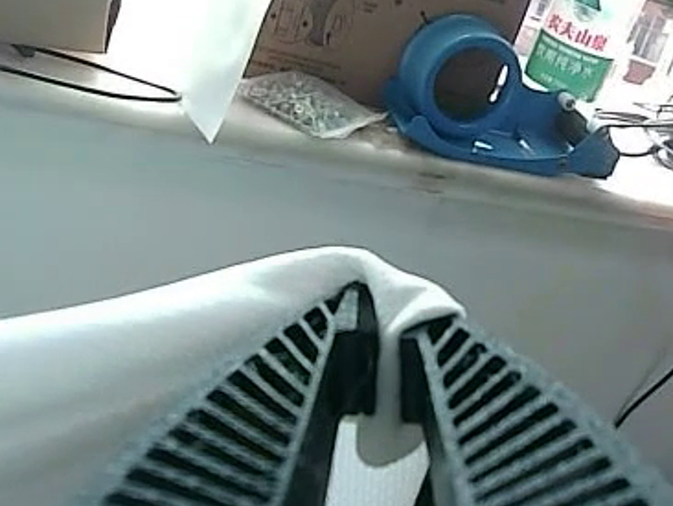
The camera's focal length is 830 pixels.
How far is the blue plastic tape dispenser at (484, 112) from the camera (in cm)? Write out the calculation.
True size ≈ 14.3 cm
Endpoints: (407, 45), (555, 175)
Size in the image = √((555 - 407)² + (175 - 45)²) = 197 px
Depth = focal length × true size / size in the image = 830 × 14.3 / 197 = 60.2 cm
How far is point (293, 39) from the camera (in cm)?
56.6
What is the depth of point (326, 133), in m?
0.533
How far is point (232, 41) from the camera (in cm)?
47.9
